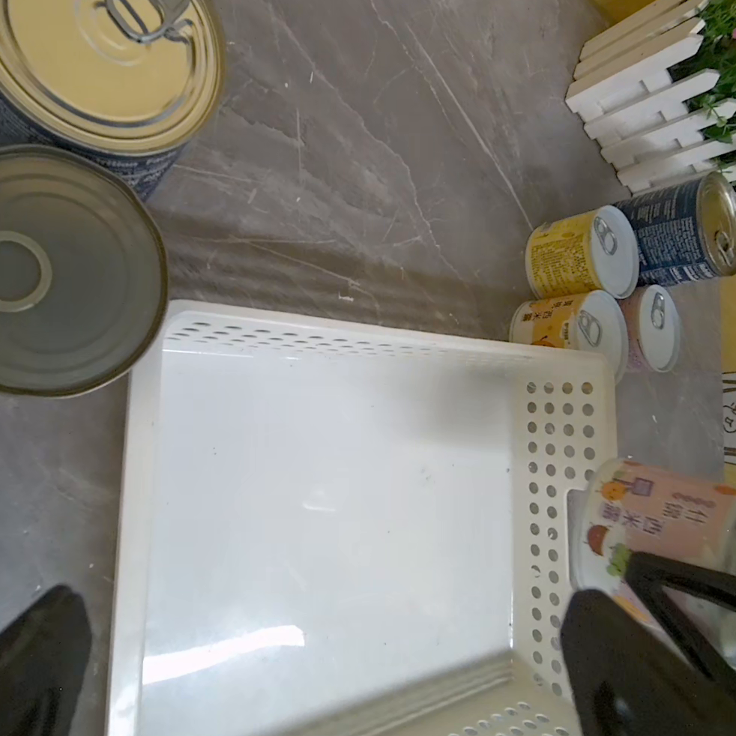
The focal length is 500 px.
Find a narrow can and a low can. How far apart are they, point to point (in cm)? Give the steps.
Narrow can: pixel (685, 219), depth: about 41.9 cm
Low can: pixel (91, 28), depth: about 17.0 cm
Difference in the image plane: about 38.3 cm
Depth difference = 41.9 - 17.0 = 24.9 cm
Straight-line distance = sqrt(difference in the image plane^2 + depth difference^2) = sqrt(38.3^2 + 24.9^2) = 45.7 cm
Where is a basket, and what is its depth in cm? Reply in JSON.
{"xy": [355, 468], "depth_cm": 33.9}
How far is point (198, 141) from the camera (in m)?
0.30
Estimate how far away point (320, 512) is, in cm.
32.1
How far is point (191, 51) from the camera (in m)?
0.19
